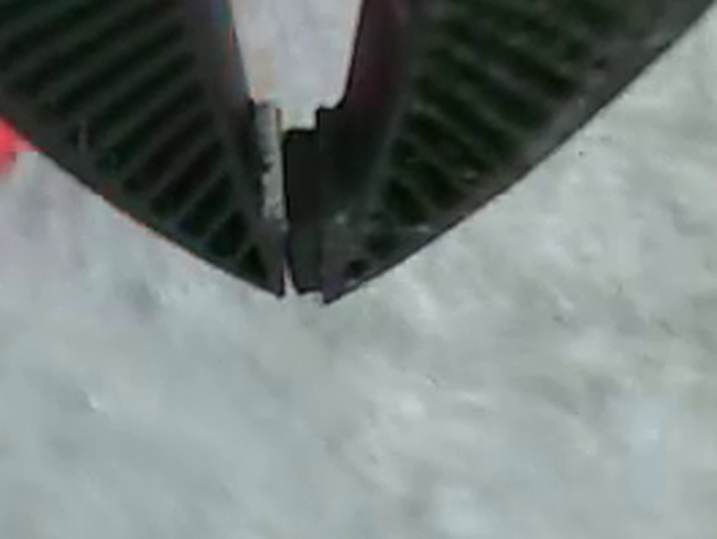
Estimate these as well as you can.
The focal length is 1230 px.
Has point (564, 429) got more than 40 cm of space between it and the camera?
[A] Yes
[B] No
B
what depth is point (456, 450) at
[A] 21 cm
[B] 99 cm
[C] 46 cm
A
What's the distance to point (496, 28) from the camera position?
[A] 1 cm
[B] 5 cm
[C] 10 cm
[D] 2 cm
C
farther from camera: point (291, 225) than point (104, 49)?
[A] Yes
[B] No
A
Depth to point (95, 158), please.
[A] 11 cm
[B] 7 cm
A
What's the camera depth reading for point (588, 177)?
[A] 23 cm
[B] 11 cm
A
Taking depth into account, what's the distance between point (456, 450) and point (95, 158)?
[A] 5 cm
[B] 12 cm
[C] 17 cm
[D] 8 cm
B
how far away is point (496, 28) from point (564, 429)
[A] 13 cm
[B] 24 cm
A
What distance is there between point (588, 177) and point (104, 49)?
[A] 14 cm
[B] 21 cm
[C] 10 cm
A
